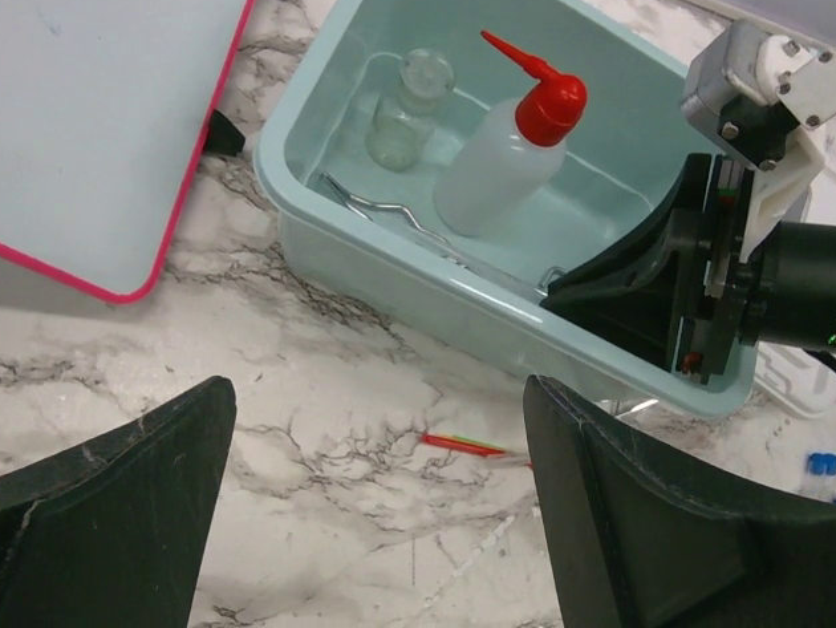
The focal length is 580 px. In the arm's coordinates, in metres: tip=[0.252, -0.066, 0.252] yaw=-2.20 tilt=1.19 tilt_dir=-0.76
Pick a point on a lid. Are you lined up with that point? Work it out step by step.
Lid: at (551, 109)
Spot straight below the gripper: (280, 452)
Error right in the image ≈ 0.122 m
Error up in the image ≈ 0.180 m
Image right, in the arm's axes = (cos(yaw), sin(yaw)) = (cos(-2.20), sin(-2.20)) = (-0.589, -0.808)
Image up, in the arm's axes = (-sin(yaw), cos(yaw)) = (0.808, -0.589)
Move = error right × image right + error up × image up = 0.122 × (-0.589, -0.808) + 0.180 × (0.808, -0.589) = (0.074, -0.205) m
Goal = tip + move = (0.252, -0.066) + (0.074, -0.205) = (0.326, -0.271) m
Distance to move = √(0.074² + (-0.205)²) = 0.218 m
Lined up (within 0.02 m)? 0.218 ≥ 0.02, so no
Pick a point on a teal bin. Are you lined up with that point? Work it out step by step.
Teal bin: at (438, 16)
Spot straight below the gripper: (280, 452)
Error right in the image ≈ 0.073 m
Error up in the image ≈ 0.273 m
Image right, in the arm's axes = (cos(yaw), sin(yaw)) = (cos(-2.20), sin(-2.20)) = (-0.589, -0.808)
Image up, in the arm's axes = (-sin(yaw), cos(yaw)) = (0.808, -0.589)
Move = error right × image right + error up × image up = 0.073 × (-0.589, -0.808) + 0.273 × (0.808, -0.589) = (0.178, -0.220) m
Goal = tip + move = (0.252, -0.066) + (0.178, -0.220) = (0.430, -0.286) m
Distance to move = √(0.178² + (-0.220)²) = 0.283 m
Lined up (within 0.02 m)? 0.283 ≥ 0.02, so no
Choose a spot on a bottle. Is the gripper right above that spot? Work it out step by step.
Bottle: at (402, 124)
Spot straight below the gripper: (280, 452)
Error right in the image ≈ 0.063 m
Error up in the image ≈ 0.218 m
Image right, in the arm's axes = (cos(yaw), sin(yaw)) = (cos(-2.20), sin(-2.20)) = (-0.589, -0.808)
Image up, in the arm's axes = (-sin(yaw), cos(yaw)) = (0.808, -0.589)
Move = error right × image right + error up × image up = 0.063 × (-0.589, -0.808) + 0.218 × (0.808, -0.589) = (0.139, -0.179) m
Goal = tip + move = (0.252, -0.066) + (0.139, -0.179) = (0.391, -0.245) m
Distance to move = √(0.139² + (-0.179)²) = 0.227 m
Lined up (within 0.02 m)? 0.227 ≥ 0.02, so no
